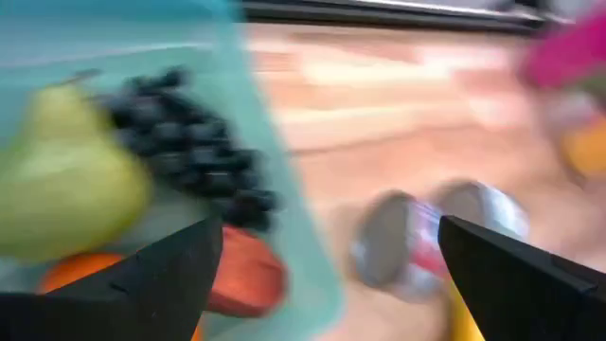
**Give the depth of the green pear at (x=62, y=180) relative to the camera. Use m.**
0.161 metres

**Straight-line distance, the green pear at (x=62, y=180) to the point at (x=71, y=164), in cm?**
1.0 centimetres

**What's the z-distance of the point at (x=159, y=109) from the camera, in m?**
0.219 metres

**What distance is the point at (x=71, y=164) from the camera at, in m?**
0.166 metres

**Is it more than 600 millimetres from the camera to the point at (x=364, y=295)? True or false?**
false

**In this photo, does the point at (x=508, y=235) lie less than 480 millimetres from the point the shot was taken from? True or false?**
true

